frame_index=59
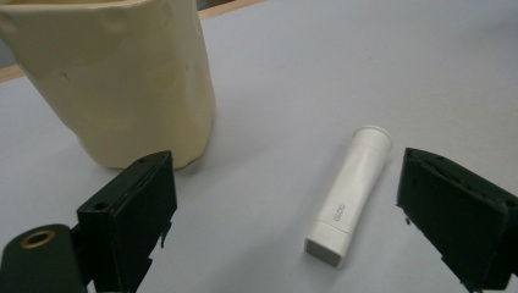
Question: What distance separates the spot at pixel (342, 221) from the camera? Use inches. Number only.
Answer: 5.3

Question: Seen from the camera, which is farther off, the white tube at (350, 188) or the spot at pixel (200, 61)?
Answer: spot at pixel (200, 61)

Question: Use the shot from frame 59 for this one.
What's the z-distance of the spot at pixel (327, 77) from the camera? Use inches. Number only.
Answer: 10.3

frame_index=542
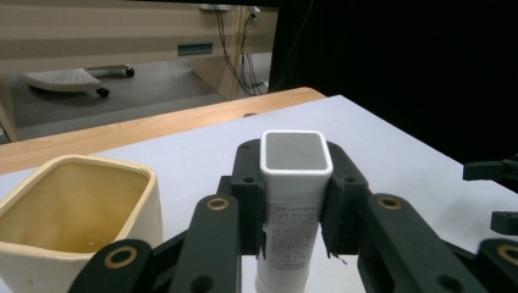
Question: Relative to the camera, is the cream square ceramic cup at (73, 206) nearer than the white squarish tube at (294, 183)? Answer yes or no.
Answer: no

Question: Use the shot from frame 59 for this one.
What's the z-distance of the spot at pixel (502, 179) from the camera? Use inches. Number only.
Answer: 6.7

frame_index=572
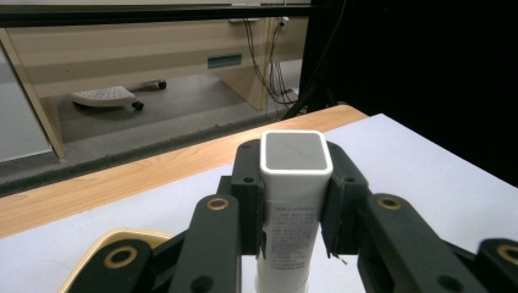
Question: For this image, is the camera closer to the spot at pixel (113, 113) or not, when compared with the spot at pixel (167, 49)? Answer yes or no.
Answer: no

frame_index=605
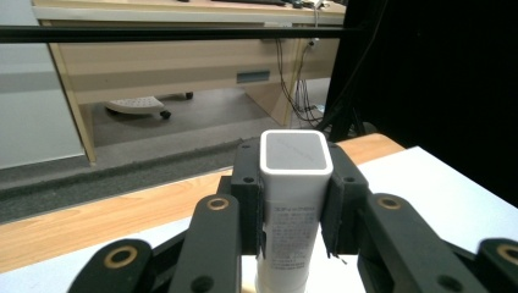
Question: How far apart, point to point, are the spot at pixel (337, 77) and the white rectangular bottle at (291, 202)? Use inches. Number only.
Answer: 57.7

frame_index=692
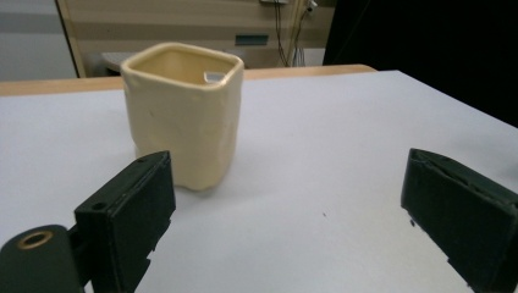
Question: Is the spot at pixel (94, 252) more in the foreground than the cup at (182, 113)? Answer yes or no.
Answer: yes

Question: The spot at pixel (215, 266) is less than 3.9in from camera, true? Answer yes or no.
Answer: no

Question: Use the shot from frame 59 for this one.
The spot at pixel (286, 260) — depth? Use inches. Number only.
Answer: 5.6

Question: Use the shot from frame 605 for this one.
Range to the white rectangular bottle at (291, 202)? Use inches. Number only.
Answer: 3.4

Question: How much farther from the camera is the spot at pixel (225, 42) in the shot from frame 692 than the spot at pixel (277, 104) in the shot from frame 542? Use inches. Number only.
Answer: 34.3

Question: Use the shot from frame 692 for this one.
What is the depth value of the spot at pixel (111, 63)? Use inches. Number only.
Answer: 65.0

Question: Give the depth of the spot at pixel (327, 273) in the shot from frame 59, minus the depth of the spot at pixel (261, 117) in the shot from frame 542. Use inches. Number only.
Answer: -14.7

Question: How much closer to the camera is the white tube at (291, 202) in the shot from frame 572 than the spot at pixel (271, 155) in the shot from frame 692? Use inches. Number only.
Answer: 9.0

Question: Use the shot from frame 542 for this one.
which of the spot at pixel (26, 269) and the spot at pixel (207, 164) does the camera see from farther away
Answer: spot at pixel (207, 164)

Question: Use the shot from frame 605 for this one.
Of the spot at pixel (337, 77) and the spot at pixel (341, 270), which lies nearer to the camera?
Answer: spot at pixel (341, 270)

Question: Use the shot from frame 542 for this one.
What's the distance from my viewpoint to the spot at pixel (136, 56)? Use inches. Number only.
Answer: 51.1

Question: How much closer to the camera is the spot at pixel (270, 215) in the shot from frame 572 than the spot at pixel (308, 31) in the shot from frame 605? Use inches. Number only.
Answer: 40.3

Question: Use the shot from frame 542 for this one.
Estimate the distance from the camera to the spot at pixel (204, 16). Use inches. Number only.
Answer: 54.0

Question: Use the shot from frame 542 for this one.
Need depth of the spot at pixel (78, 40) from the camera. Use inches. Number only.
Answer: 44.4

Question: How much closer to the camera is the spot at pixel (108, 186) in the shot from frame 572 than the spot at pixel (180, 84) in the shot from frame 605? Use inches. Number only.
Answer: 37.0

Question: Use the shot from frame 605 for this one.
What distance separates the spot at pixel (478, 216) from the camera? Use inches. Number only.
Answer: 17.2

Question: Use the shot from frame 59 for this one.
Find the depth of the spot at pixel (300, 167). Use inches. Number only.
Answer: 7.3

